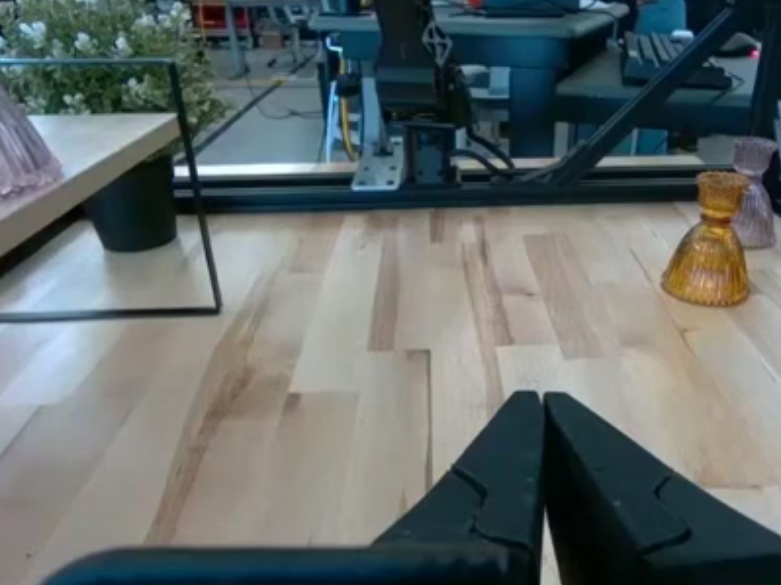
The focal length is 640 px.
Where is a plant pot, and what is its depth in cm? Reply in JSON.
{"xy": [130, 210], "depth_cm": 55.4}
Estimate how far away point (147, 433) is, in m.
0.36
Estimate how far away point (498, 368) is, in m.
0.41
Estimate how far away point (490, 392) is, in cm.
39.1
